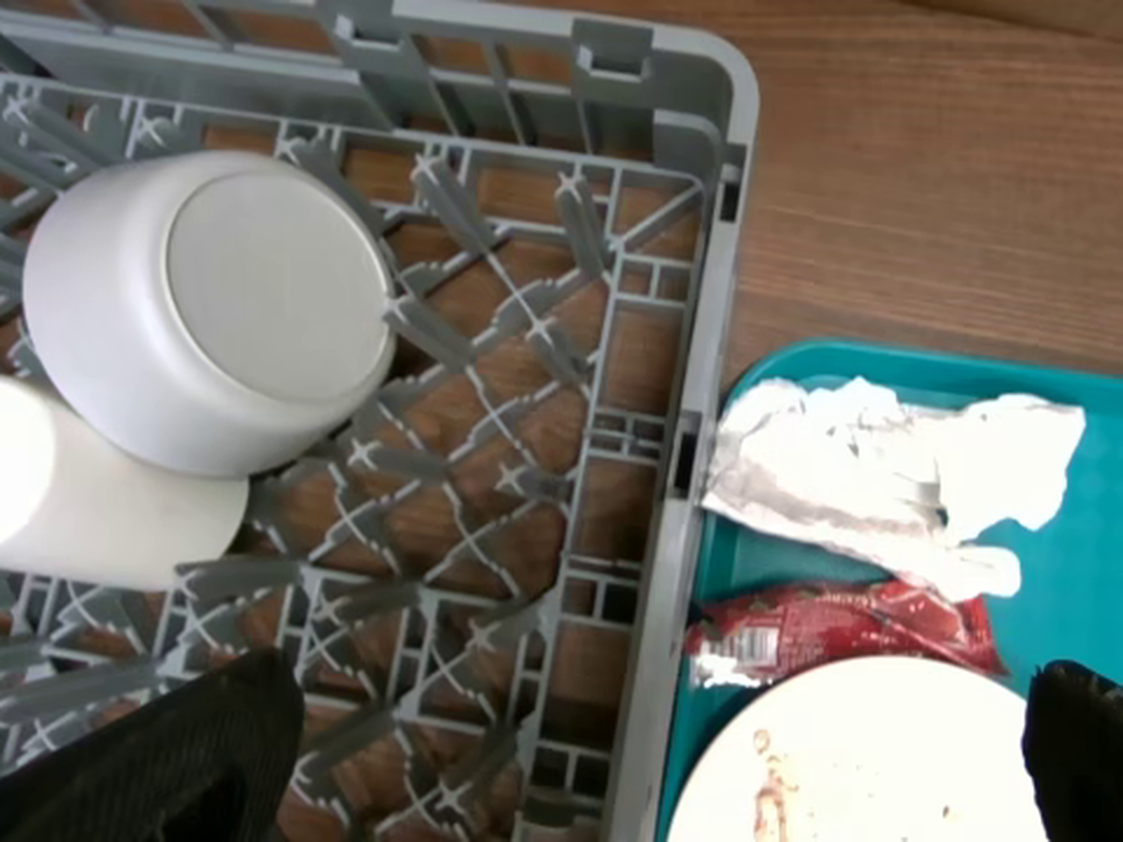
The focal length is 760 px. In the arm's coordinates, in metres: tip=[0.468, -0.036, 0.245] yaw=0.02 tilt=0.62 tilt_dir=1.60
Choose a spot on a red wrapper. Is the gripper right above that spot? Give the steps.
Red wrapper: at (796, 627)
Where the gripper would land: (665, 603)
Error right in the picture ≈ 0.055 m
Error up in the picture ≈ -0.015 m
Picture right, in the arm's axes = (cos(yaw), sin(yaw)) = (cos(0.02), sin(0.02)) = (1.000, 0.020)
Picture up, in the arm's axes = (-sin(yaw), cos(yaw)) = (-0.020, 1.000)
Move = error right * picture right + error up * picture up = 0.055 * (1.000, 0.020) + (-0.015) * (-0.020, 1.000) = (0.055, -0.014) m
New position = tip + move = (0.468, -0.036) + (0.055, -0.014) = (0.523, -0.050) m
Distance to move = sqrt(0.055^2 + (-0.014)^2) = 0.057 m
Lined up (within 0.02 m)? 0.057 >= 0.02, so no
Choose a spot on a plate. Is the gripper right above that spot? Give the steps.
Plate: at (869, 756)
Where the gripper would land: (665, 603)
Error right in the picture ≈ 0.086 m
Error up in the picture ≈ -0.068 m
Picture right, in the arm's axes = (cos(yaw), sin(yaw)) = (cos(0.02), sin(0.02)) = (1.000, 0.020)
Picture up, in the arm's axes = (-sin(yaw), cos(yaw)) = (-0.020, 1.000)
Move = error right * picture right + error up * picture up = 0.086 * (1.000, 0.020) + (-0.068) * (-0.020, 1.000) = (0.087, -0.066) m
New position = tip + move = (0.468, -0.036) + (0.087, -0.066) = (0.555, -0.102) m
Distance to move = sqrt(0.087^2 + (-0.066)^2) = 0.109 m
Lined up (within 0.02 m)? 0.109 >= 0.02, so no
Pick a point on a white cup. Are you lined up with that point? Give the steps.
White cup: at (204, 260)
Where the gripper would land: (665, 603)
Error right in the picture ≈ -0.146 m
Error up in the picture ≈ 0.105 m
Picture right, in the arm's axes = (cos(yaw), sin(yaw)) = (cos(0.02), sin(0.02)) = (1.000, 0.020)
Picture up, in the arm's axes = (-sin(yaw), cos(yaw)) = (-0.020, 1.000)
Move = error right * picture right + error up * picture up = -0.146 * (1.000, 0.020) + 0.105 * (-0.020, 1.000) = (-0.148, 0.102) m
New position = tip + move = (0.468, -0.036) + (-0.148, 0.102) = (0.320, 0.066) m
Distance to move = sqrt((-0.148)^2 + 0.102^2) = 0.180 m
Lined up (within 0.02 m)? 0.180 >= 0.02, so no
